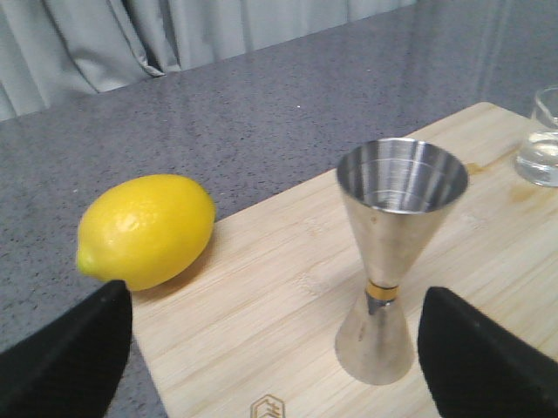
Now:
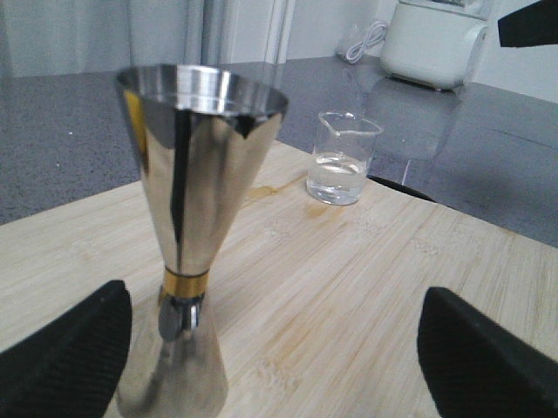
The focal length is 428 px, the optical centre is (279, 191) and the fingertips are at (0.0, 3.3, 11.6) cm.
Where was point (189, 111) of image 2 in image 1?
[382, 213]
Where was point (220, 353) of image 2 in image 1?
[408, 332]
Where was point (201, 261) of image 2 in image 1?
[393, 281]
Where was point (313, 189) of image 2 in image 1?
[523, 167]
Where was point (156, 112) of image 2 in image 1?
[360, 209]
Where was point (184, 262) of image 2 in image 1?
[380, 280]
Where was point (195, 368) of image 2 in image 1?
[388, 345]
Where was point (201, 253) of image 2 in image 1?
[392, 277]
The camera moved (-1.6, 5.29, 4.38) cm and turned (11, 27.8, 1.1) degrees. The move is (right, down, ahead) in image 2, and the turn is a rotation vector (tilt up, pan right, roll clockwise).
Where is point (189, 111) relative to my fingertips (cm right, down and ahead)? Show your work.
Match in image 1: (382, 213)
Lens distortion: small
Without the rotation = (382, 213) rotated by (-11, -27.8, -1.1) degrees = (171, 299)
Disparity in y = 299 - 111 = 188 px
Pixels from centre = 299 - 191 = 108 px
Depth = (focal length * move down - pixels from centre * move ahead) / disparity = (428 * 5.29 - 108 * 4.38) / 188 = (2264.12 - 473.04) / 188 = 1791.08 / 188 = 9.5 cm
Right of the camera = (x - centre x) * depth / focal length = (189 - 279) * 9.5 / 428 = -2.0 cm
Down from the camera = (y - centre y) * depth / focal length = (111 - 191) * 9.5 / 428 = -1.8 cm
Offset = (right, down, depth) - fingertips = (-2.0, -1.8, 9.5) - (0.0, 3.3, 11.6) = (-2.0, -5.1, -2.1) cm
Between the fingers? no
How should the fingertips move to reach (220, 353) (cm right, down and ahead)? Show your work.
Match in image 1: (408, 332)
Lens distortion: small
Without the rotation = (408, 332) rotated by (-11, -27.8, -1.1) degrees = (200, 426)
Disparity in y = 426 - 353 = 73 px
Pixels from centre = 426 - 191 = 235 px
Depth = (focal length * move down - pixels from centre * move ahead) / disparity = (428 * 5.29 - 235 * 4.38) / 73 = (2264.12 - 1029.3) / 73 = 1234.82 / 73 = 16.9 cm
Right of the camera = (x - centre x) * depth / focal length = (220 - 279) * 16.9 / 428 = -2.3 cm
Down from the camera = (y - centre y) * depth / focal length = (353 - 191) * 16.9 / 428 = 6.4 cm
Offset = (right, down, depth) - fingertips = (-2.3, 6.4, 16.9) - (0.0, 3.3, 11.6) = (-2.3, 3.1, 5.3) cm
Between the fingers? no
